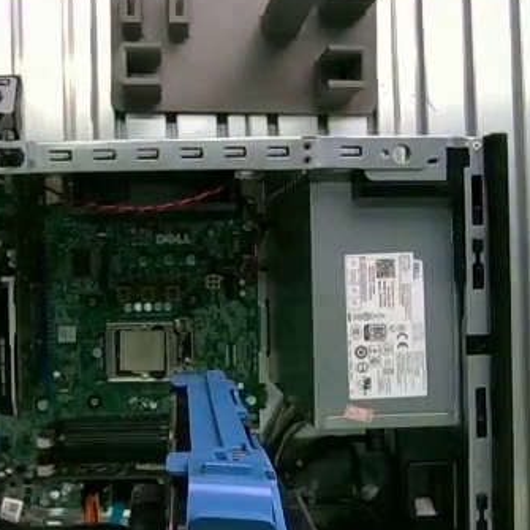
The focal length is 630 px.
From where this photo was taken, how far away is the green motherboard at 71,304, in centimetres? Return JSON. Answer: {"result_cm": 46.8}
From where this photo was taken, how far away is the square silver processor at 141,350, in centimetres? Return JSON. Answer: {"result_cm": 46.3}
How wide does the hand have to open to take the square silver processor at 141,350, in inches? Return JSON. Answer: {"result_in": 2.0}
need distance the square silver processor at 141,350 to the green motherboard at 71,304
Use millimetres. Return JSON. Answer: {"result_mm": 62}
